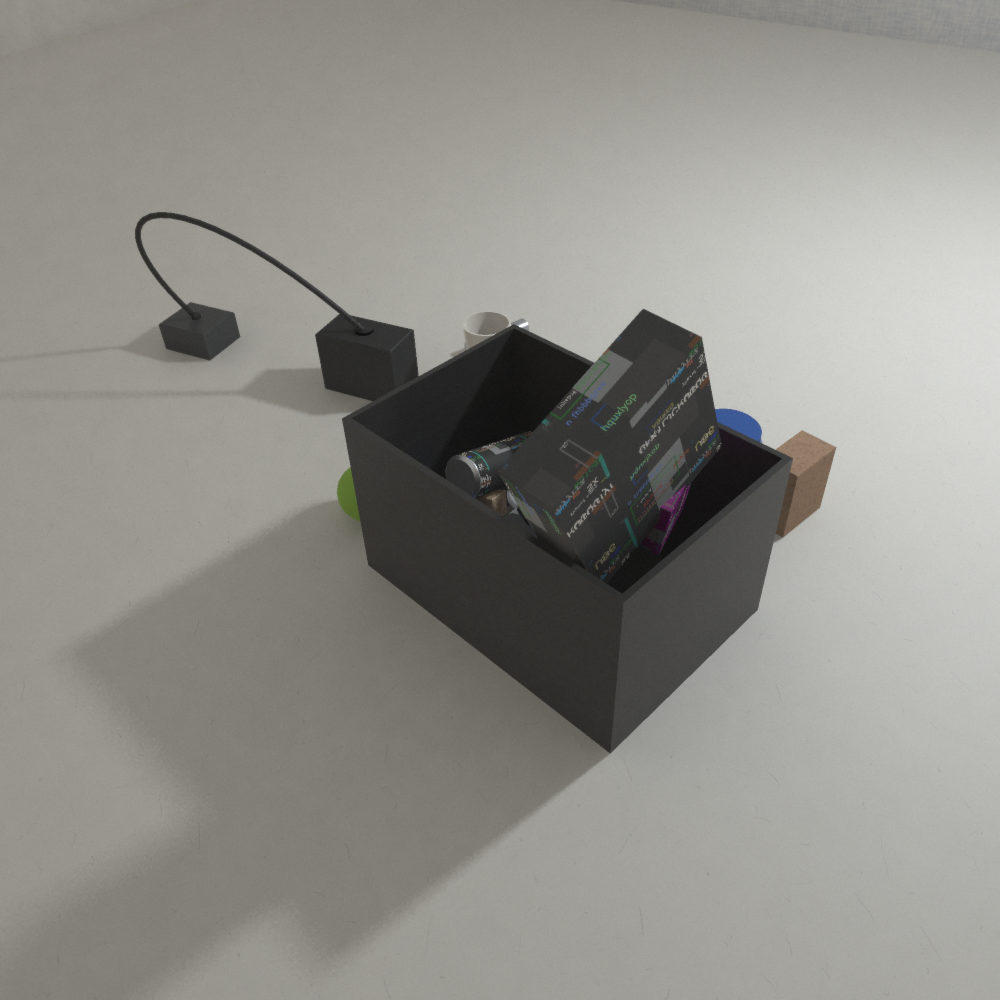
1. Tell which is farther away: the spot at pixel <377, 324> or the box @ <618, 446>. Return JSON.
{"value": "spot at pixel <377, 324>"}
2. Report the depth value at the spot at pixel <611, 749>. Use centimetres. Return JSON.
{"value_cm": 89.1}
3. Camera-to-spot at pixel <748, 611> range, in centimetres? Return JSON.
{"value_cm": 100.6}
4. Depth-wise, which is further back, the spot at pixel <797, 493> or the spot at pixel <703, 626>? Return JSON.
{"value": "spot at pixel <797, 493>"}
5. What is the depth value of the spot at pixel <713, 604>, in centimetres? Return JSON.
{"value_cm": 91.2}
